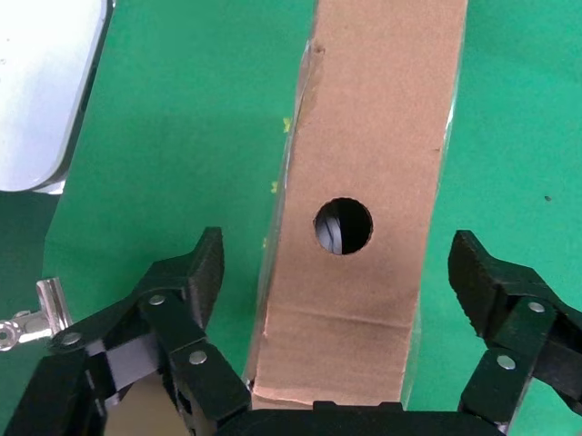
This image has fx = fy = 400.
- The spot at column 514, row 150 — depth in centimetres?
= 36
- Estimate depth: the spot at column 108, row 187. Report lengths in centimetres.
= 36
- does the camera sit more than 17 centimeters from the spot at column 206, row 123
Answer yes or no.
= Yes
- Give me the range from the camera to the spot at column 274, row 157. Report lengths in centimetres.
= 35
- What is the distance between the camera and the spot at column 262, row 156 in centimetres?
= 35
